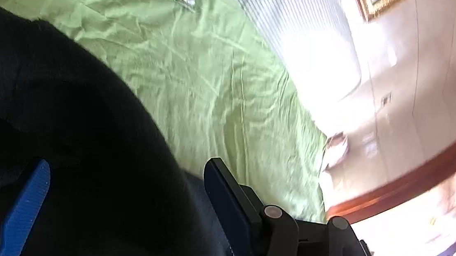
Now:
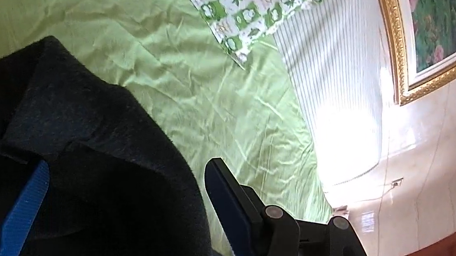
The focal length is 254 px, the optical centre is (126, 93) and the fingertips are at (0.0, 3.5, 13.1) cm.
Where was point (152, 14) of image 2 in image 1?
out of view
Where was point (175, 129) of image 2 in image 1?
[134, 71]
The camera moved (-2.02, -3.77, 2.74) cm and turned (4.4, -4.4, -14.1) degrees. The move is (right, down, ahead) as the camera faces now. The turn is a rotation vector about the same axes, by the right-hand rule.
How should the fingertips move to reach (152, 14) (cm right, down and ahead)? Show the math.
In image 1: out of view, so can't triangulate
Estimated depth ≈ 31.0 cm
Right of the camera ≈ 3.4 cm
Down from the camera ≈ -10.0 cm
From the fingertips = (right, down, depth) - fingertips = (3.4, -10.0, 31.0) - (0.0, 3.5, 13.1) = (3.4, -13.5, 17.9) cm
If I closed now, would that point be between the fingertips? no
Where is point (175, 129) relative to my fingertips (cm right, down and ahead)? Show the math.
In image 1: (134, 71)
Lens distortion: small
Without the rotation = (134, 71) rotated by (-4.4, 4.4, 14.1) degrees = (156, 95)
Disparity in y = 95 - 129 = -34 px
Pixels from centre = 95 - 93 = 2 px
Depth = (focal length × move down - pixels from centre × move ahead) / disparity = (254 × (-3.77) - 2 × 2.74) / (-34) = (-957.58 - 5.48) / (-34) = -963.06 / (-34) = 28.3 cm
Right of the camera ≈ 5.7 cm
Down from the camera ≈ 4.1 cm
From the fingertips = (right, down, depth) - fingertips = (5.7, 4.1, 28.3) - (0.0, 3.5, 13.1) = (5.7, 0.6, 15.2) cm
If I closed now, would that point be between the fingertips? no
